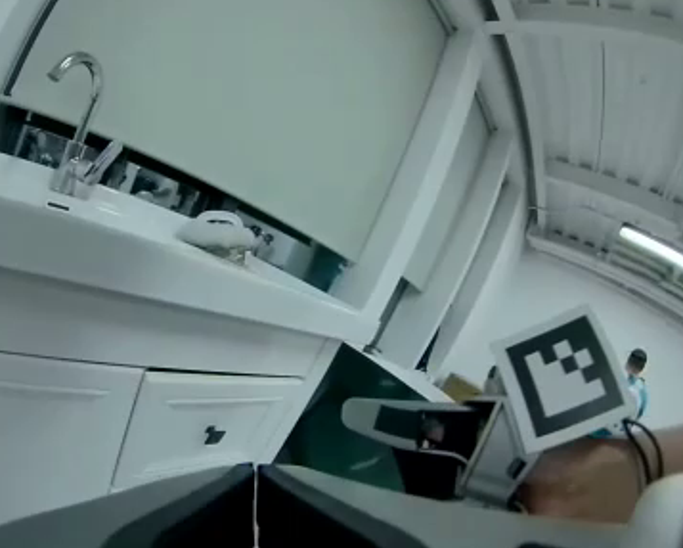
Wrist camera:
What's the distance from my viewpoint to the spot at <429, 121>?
The spot at <429, 121> sits about 163.6 cm away.
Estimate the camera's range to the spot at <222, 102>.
About 84.7 cm.
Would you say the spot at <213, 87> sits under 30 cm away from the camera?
Nope.
